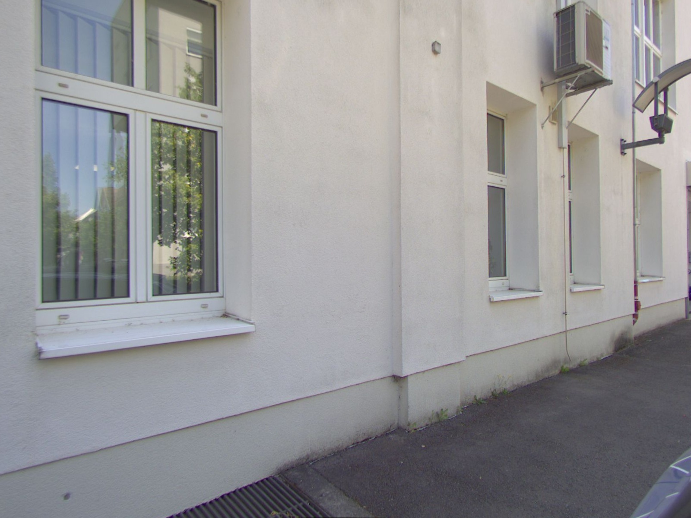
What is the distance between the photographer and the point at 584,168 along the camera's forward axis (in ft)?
22.4

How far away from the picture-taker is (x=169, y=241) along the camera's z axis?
3305 mm

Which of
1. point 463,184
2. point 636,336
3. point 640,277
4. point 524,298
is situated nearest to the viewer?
point 463,184

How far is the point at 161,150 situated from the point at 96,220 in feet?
2.29

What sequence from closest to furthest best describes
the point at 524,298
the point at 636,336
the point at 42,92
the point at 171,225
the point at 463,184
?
the point at 42,92 < the point at 171,225 < the point at 463,184 < the point at 524,298 < the point at 636,336

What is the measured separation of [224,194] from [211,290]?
668 mm

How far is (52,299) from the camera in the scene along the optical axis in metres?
2.39

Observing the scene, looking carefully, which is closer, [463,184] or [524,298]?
[463,184]

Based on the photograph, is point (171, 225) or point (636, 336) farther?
point (636, 336)

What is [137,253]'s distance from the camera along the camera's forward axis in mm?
2710

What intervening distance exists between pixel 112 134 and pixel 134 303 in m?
1.16

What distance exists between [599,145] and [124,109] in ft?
21.9

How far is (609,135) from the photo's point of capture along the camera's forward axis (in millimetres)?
6800

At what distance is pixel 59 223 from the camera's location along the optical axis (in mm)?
2817

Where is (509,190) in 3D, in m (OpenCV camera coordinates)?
(2.15, -0.87, 5.67)

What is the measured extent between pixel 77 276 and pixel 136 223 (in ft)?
2.17

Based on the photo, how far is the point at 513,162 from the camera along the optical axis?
560cm

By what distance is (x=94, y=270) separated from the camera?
2993mm

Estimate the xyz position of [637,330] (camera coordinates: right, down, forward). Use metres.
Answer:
(5.46, 1.29, 8.12)

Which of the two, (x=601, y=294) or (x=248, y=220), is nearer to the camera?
(x=248, y=220)

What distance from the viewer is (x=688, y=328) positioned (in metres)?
8.93

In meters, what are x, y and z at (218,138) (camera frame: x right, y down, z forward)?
(-0.92, -0.84, 3.09)

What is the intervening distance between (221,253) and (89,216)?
0.92 meters
